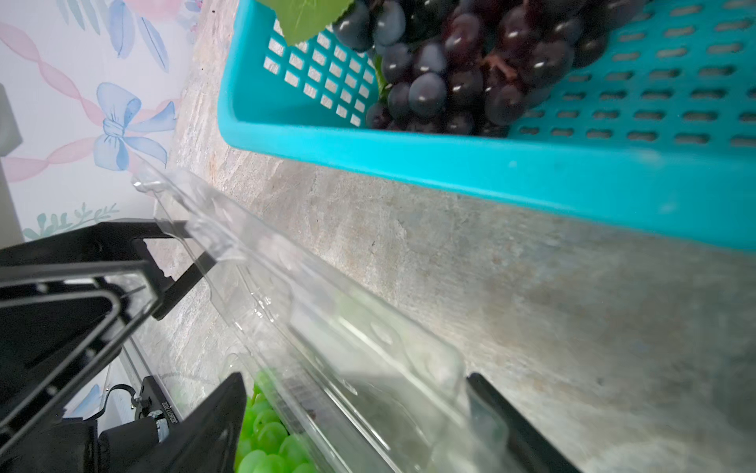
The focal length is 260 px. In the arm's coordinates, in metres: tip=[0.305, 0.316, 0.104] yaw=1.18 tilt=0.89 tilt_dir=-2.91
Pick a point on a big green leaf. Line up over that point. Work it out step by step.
Big green leaf: pixel (305, 17)
Where the gripper would land: (451, 349)
Error right in the image: about -0.019 m
Error up in the image: about 0.147 m
Image right, in the arm's axes = (cos(yaw), sin(yaw)) = (cos(1.18), sin(1.18)) = (0.381, 0.925)
Image up, in the arm's axes = (-sin(yaw), cos(yaw)) = (-0.925, 0.381)
Move = error right * image right + error up * image up = -0.019 * (0.381, 0.925) + 0.147 * (-0.925, 0.381) = (-0.143, 0.038) m
New position = tip + move = (0.305, 0.316) + (-0.143, 0.038) = (0.162, 0.354) m
Length of the move = sqrt((-0.143)^2 + 0.038^2) = 0.148 m
Lined up before the move (within 0.02 m)? 0.148 >= 0.02, so no
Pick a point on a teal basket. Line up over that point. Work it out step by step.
Teal basket: pixel (639, 179)
Where the gripper would land: (451, 349)
Error right in the image: about 0.075 m
Error up in the image: about 0.051 m
Image right, in the arm's axes = (cos(yaw), sin(yaw)) = (cos(1.18), sin(1.18)) = (0.381, 0.925)
Image up, in the arm's axes = (-sin(yaw), cos(yaw)) = (-0.925, 0.381)
Move = error right * image right + error up * image up = 0.075 * (0.381, 0.925) + 0.051 * (-0.925, 0.381) = (-0.019, 0.089) m
New position = tip + move = (0.305, 0.316) + (-0.019, 0.089) = (0.286, 0.405) m
Length of the move = sqrt((-0.019)^2 + 0.089^2) = 0.091 m
Lined up before the move (within 0.02 m)? 0.091 >= 0.02, so no
